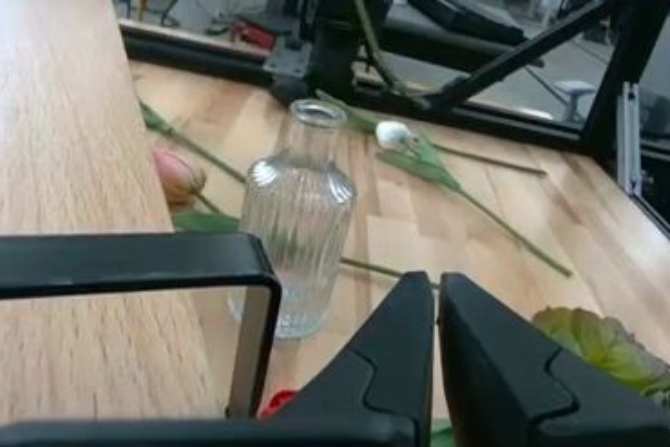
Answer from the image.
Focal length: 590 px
(1) how far from the vase at pixel (299,190) are the gripper tips right now
I need it in inches.
Solution: 8.9in
